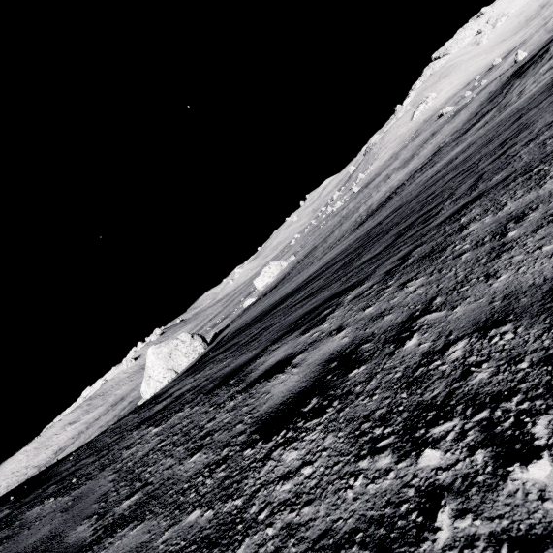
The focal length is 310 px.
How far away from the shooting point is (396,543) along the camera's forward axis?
0.87 meters

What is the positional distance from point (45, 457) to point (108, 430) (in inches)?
3016

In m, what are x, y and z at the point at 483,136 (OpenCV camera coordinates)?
(11.09, -7.52, 16.74)

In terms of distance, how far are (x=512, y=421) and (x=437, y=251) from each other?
8.30ft

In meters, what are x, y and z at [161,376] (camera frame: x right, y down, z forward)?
(-7.95, 6.87, 21.26)

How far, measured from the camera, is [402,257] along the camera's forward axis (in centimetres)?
402

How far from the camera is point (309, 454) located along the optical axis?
148 centimetres

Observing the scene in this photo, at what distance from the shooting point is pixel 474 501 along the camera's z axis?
0.84 metres

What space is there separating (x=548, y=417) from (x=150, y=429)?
4.35 m

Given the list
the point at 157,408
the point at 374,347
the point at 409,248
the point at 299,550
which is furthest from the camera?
the point at 157,408

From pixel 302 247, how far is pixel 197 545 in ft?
207

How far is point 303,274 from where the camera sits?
20575 millimetres

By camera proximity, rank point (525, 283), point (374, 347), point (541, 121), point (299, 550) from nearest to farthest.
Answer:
1. point (299, 550)
2. point (525, 283)
3. point (374, 347)
4. point (541, 121)

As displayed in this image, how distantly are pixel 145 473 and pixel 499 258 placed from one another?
3.28 m

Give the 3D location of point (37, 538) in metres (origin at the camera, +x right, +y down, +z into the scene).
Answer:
(-2.04, 2.24, 2.62)

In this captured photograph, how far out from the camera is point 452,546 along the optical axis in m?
0.78

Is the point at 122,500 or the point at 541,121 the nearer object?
the point at 122,500

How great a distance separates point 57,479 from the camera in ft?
15.1

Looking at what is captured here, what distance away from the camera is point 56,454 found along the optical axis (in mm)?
56822

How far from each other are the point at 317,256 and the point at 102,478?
89.4 feet

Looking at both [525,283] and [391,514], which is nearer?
[391,514]

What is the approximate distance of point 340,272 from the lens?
8.45 m

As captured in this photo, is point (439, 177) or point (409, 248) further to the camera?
point (439, 177)
